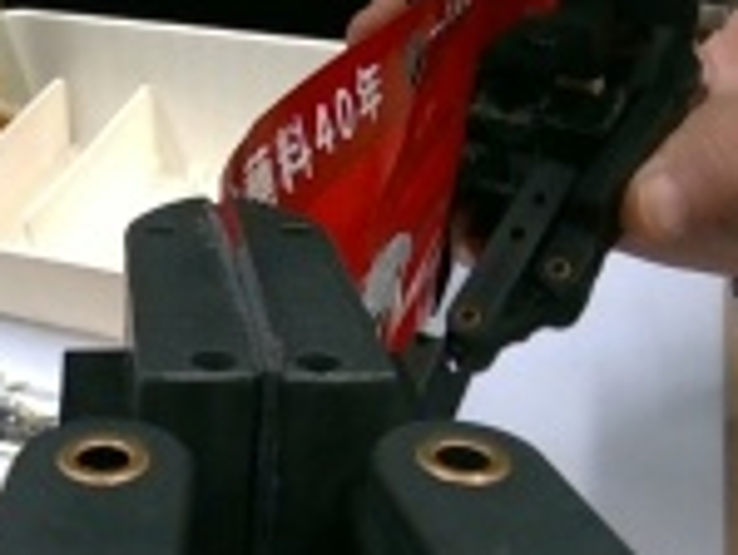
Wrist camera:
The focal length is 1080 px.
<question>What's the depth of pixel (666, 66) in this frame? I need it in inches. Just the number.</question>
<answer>10.5</answer>
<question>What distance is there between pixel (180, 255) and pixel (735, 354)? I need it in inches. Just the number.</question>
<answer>17.0</answer>
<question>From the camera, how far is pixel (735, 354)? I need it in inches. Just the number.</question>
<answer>19.7</answer>
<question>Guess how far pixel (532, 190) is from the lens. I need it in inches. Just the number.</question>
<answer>10.2</answer>
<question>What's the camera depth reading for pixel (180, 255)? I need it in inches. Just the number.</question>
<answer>4.3</answer>
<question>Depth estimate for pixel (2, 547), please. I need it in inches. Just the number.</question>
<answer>2.5</answer>
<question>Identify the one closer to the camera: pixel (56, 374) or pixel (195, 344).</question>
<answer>pixel (195, 344)</answer>
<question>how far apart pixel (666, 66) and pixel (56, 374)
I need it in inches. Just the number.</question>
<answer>11.7</answer>
